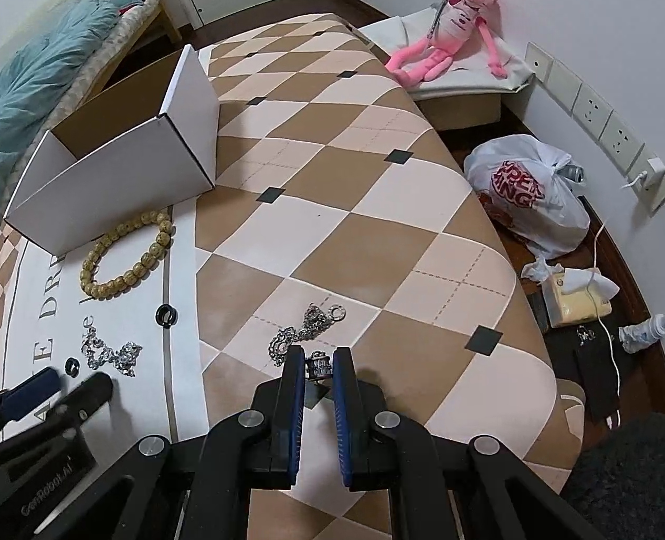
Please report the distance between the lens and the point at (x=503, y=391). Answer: 12.3 centimeters
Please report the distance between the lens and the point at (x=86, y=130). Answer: 23.2 centimeters
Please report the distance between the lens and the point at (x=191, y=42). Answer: 158.3 centimeters
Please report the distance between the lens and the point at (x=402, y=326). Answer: 14.6 centimeters
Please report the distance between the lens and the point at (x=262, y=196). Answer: 19.7 centimeters
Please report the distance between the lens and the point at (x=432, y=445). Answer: 6.4 centimeters
